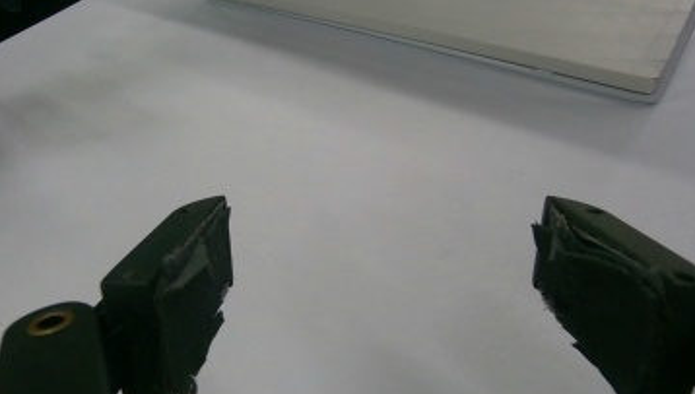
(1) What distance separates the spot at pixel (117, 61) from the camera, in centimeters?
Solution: Approximately 37.0 cm.
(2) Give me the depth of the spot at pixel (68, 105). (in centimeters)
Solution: Approximately 33.8 cm.
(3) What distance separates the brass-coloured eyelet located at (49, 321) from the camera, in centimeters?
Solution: Approximately 6.5 cm.
